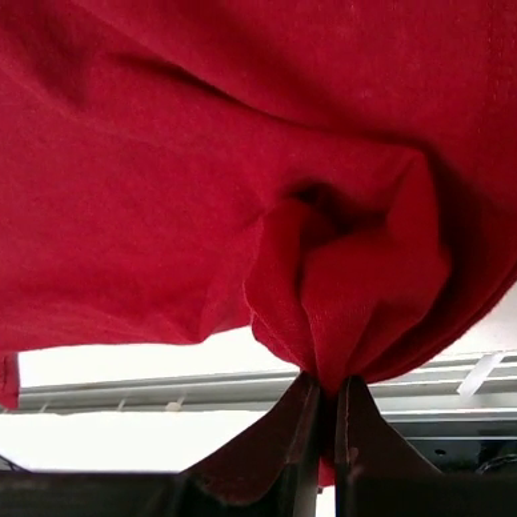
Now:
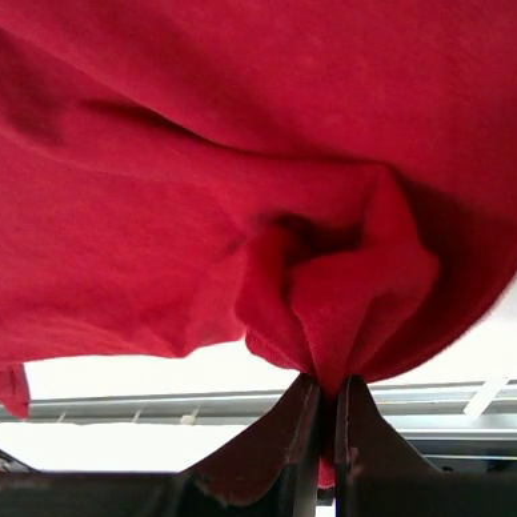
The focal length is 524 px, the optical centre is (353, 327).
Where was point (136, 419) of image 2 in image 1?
[120, 407]
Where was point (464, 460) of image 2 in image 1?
[456, 441]
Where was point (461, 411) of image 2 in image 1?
[454, 391]
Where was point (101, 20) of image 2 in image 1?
out of view
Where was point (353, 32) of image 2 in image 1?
out of view
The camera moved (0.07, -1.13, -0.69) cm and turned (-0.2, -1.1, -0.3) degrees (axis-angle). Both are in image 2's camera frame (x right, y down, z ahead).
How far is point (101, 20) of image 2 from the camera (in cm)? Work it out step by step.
Match in image 1: out of view, so can't triangulate
Depth by eye ≈ 13.5 cm
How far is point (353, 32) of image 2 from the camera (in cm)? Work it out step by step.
Match in image 1: out of view, so can't triangulate
Depth by eye ≈ 12.5 cm
